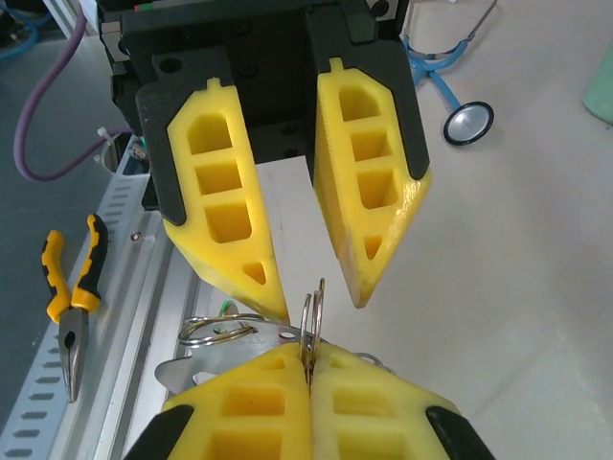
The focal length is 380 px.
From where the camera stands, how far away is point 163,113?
9.8 cm

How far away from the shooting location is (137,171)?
1.290 ft

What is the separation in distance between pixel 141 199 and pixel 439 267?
0.905 feet

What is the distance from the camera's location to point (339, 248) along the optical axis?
0.379ft

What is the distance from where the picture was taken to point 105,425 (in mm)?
242

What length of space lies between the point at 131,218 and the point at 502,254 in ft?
1.038

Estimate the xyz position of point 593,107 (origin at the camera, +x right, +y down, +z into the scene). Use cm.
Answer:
(26.9, -11.4, 34.7)

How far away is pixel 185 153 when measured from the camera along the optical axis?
0.313 feet

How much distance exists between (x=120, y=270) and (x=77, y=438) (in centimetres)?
12.5

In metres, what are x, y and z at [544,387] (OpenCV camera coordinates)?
(0.143, 0.094, 0.222)

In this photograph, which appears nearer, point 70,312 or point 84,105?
point 70,312

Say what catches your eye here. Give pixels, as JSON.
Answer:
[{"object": "larger ring", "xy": [215, 329]}, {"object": "keyring", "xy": [315, 316]}]

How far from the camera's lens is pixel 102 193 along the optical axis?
1.226ft

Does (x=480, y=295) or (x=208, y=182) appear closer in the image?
(x=208, y=182)

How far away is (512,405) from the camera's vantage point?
0.717 ft

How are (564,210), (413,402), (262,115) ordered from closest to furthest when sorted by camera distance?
(413,402)
(262,115)
(564,210)

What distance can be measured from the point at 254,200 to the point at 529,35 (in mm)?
499

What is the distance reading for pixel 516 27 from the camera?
45.8 cm
